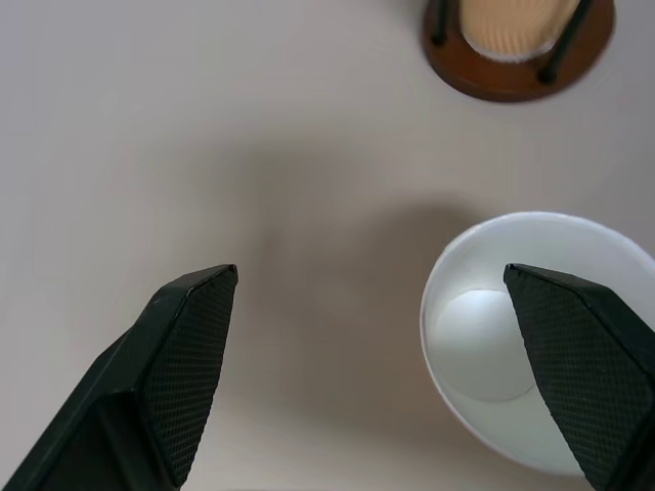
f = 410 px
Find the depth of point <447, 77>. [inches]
8.9 in
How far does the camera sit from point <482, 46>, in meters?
0.215 m
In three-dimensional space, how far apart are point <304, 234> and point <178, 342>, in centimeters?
14.8 cm
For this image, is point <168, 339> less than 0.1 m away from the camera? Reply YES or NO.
YES
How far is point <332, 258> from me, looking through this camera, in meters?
0.207 m
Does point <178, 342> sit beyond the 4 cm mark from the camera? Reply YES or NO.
YES
